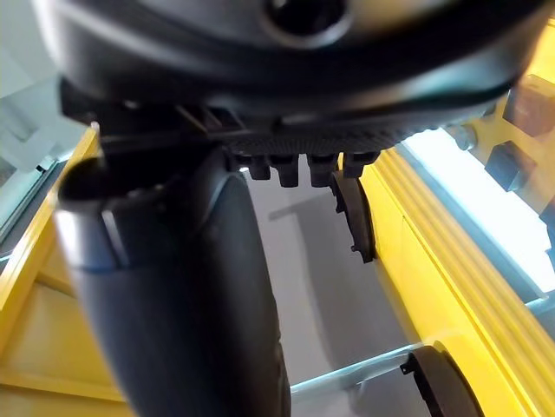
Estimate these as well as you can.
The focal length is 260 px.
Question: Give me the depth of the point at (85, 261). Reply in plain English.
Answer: Measured from the camera, the point at (85, 261) is 2.0 inches away.

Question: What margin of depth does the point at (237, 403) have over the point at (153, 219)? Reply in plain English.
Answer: The extra depth of the point at (237, 403) over the point at (153, 219) is 0.9 inches.

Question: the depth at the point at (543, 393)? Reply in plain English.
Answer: The point at (543, 393) lies at roughly 6.5 inches from the camera.

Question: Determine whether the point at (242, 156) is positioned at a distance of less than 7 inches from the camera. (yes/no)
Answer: yes

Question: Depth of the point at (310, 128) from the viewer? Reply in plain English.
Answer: From where the picture was taken, the point at (310, 128) is about 2.4 inches away.

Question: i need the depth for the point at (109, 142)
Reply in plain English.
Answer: Measured from the camera, the point at (109, 142) is 2.2 inches away.

